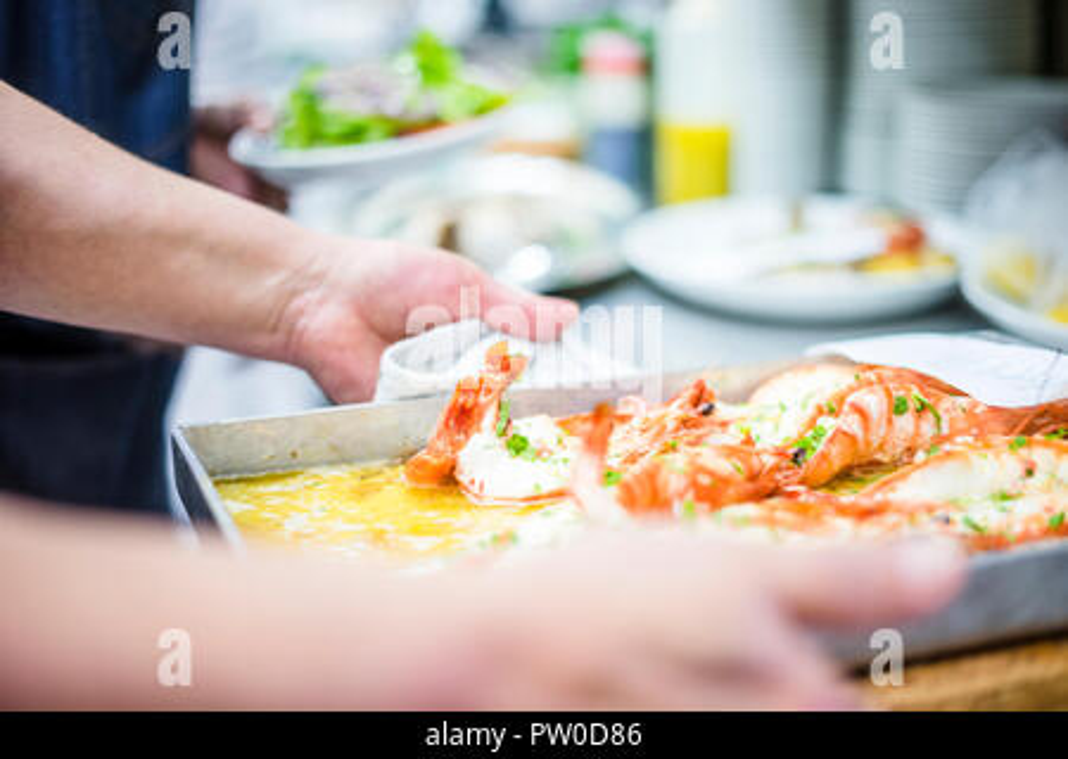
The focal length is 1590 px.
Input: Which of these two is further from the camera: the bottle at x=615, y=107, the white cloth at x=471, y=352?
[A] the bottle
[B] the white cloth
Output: A
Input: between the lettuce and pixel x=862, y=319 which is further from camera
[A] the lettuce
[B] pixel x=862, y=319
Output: A
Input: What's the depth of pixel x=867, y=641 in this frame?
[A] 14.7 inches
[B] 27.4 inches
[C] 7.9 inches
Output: B
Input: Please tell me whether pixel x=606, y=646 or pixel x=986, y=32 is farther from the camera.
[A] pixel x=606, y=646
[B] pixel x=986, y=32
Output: B
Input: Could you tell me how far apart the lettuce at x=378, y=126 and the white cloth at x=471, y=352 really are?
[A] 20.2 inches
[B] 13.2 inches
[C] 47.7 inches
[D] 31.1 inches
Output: A
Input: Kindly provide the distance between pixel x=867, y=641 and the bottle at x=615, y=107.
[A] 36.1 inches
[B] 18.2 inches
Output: A
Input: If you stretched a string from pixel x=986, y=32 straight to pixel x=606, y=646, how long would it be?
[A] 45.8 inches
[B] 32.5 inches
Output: B
